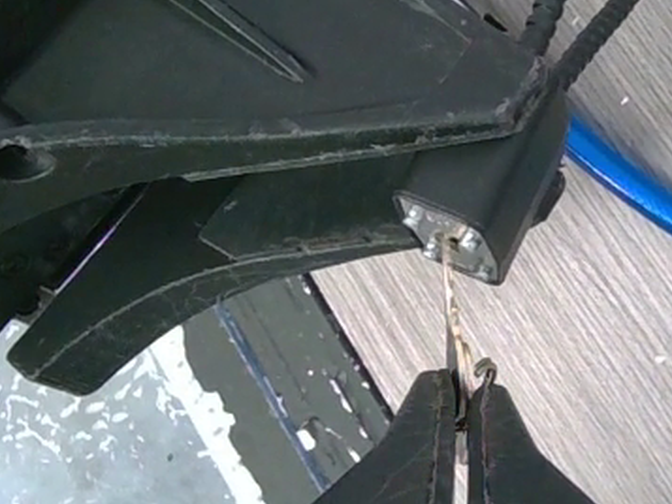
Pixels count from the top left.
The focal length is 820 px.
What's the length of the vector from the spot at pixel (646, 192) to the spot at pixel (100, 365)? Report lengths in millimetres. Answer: ~182 millimetres
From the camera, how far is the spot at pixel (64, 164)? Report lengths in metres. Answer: It's roughly 0.137 metres from the lens.
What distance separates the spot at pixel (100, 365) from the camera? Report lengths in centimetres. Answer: 19.3 centimetres or so.
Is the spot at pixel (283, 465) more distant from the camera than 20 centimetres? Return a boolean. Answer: true
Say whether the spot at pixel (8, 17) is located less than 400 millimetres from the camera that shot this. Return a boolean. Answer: true
